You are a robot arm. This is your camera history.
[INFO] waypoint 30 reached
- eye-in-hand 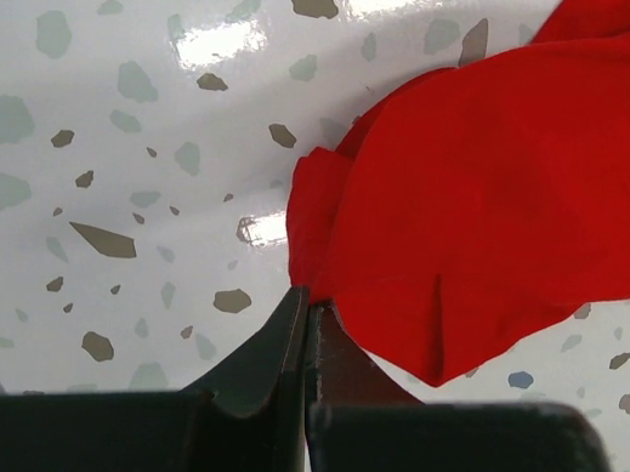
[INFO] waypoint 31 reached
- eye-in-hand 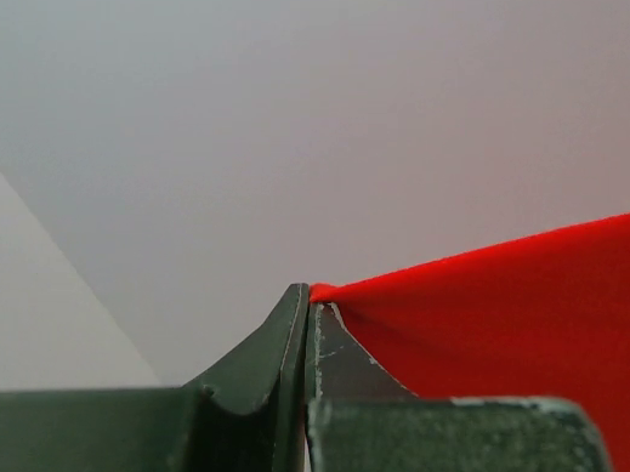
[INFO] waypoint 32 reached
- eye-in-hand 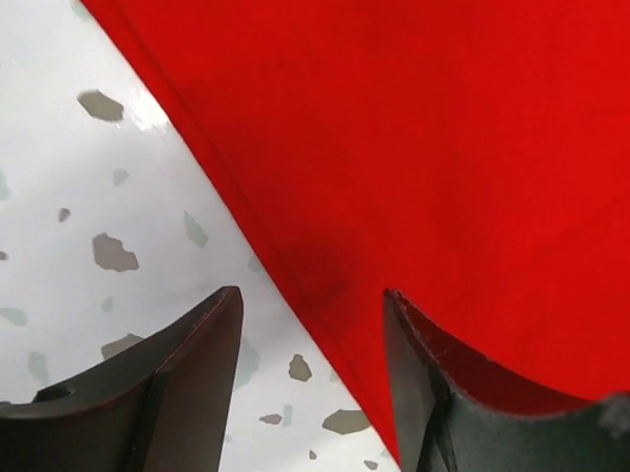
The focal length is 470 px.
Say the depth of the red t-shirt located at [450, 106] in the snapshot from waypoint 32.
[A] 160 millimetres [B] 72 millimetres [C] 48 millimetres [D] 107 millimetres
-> A
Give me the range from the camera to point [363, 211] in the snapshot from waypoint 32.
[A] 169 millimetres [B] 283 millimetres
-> A
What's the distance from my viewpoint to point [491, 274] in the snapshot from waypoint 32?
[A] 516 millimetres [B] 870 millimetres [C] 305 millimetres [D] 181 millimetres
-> D
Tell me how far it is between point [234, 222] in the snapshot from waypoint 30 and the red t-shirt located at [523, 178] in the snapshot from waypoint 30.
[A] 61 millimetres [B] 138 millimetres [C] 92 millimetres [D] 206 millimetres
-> B
